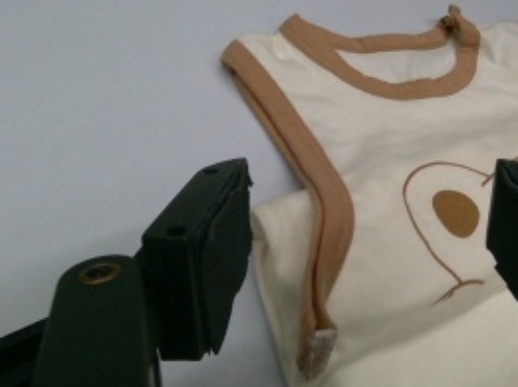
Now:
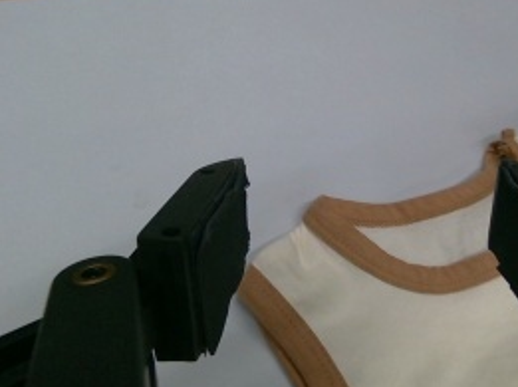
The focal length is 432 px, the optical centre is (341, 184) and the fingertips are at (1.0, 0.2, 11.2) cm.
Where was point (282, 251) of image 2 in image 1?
[262, 39]
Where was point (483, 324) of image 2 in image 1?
[421, 122]
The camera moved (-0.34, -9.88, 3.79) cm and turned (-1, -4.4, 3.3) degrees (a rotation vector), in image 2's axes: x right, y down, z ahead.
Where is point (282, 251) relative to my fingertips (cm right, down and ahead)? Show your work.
Match in image 1: (262, 39)
Lens distortion: small
Without the rotation = (262, 39) rotated by (1, 4.4, -3.3) degrees = (287, 36)
Parallax in y = 36 - 251 = -215 px
Pixels from centre = 36 - 184 = -148 px
Depth = (focal length * move down - pixels from centre * move ahead) / parallax = (432 * (-9.88) - (-148) * 3.79) / (-215) = (-4268.16 - (-560.92)) / (-215) = -3707.24 / (-215) = 17.2 cm
Right of the camera = (x - centre x) * depth / focal length = (282 - 341) * 17.2 / 432 = -2.3 cm
Down from the camera = (y - centre y) * depth / focal length = (251 - 184) * 17.2 / 432 = 2.7 cm
From the fingertips = (right, down, depth) - fingertips = (-2.3, 2.7, 17.2) - (1.0, 0.2, 11.2) = (-3.3, 2.5, 6.0) cm
Between the fingers? no
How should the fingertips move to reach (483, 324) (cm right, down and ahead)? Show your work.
Match in image 1: (421, 122)
Lens distortion: small
Without the rotation = (421, 122) rotated by (1, 4.4, -3.3) degrees = (452, 108)
Parallax in y = 108 - 324 = -216 px
Pixels from centre = 108 - 184 = -76 px
Depth = (focal length * move down - pixels from centre * move ahead) / parallax = (432 * (-9.88) - (-76) * 3.79) / (-216) = (-4268.16 - (-288.04)) / (-216) = -3980.12 / (-216) = 18.4 cm
Right of the camera = (x - centre x) * depth / focal length = (483 - 341) * 18.4 / 432 = 6.0 cm
Down from the camera = (y - centre y) * depth / focal length = (324 - 184) * 18.4 / 432 = 6.0 cm
From the fingertips = (right, down, depth) - fingertips = (6.0, 6.0, 18.4) - (1.0, 0.2, 11.2) = (5.0, 5.8, 7.2) cm
Between the fingers? no
